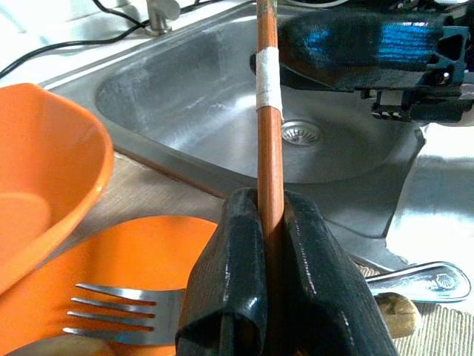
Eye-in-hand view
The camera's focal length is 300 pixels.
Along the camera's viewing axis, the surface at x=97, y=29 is 44.1 cm out.
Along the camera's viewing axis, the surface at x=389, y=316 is 14.1 cm out.
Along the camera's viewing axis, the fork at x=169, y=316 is 14.0 cm out.
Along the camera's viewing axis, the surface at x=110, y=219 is 19.8 cm out.
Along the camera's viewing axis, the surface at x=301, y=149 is 57.0 cm out.
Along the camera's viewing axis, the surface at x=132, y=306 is 14.2 cm out.
